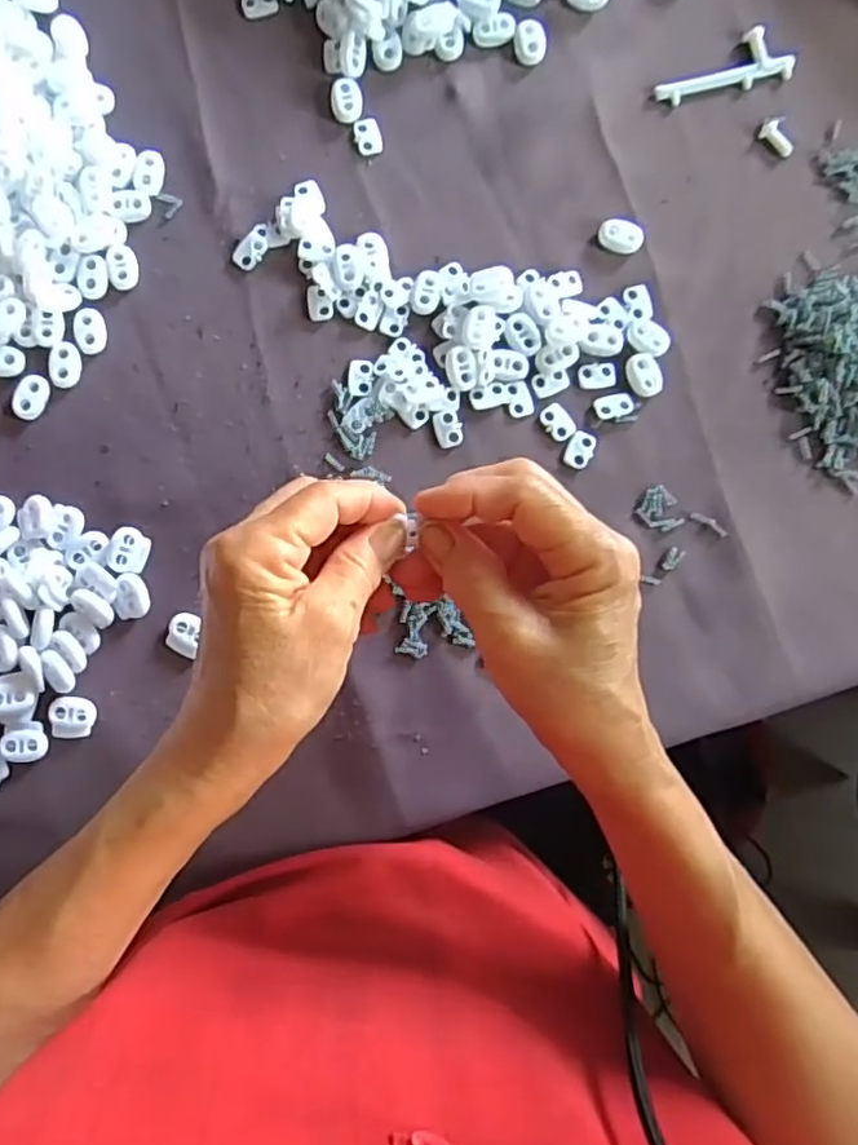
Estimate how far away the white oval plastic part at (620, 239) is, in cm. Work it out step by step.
Edges: (595, 237), (645, 237)
True span ≈ 2.6 cm
Apparent span = 645 - 595 = 50 px
Focal length ≈ 740 px
Distance = focal length * true span / apparent span = 740 * 2.6 / 50 = 38.5 cm
